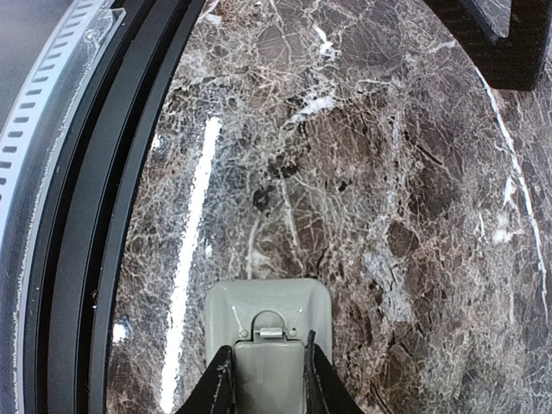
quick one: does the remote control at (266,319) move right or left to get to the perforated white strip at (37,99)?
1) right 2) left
2

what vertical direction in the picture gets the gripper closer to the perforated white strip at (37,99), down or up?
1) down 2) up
2

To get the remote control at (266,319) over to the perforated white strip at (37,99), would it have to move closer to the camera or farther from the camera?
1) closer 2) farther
2

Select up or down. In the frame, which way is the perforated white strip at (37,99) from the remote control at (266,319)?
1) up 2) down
1

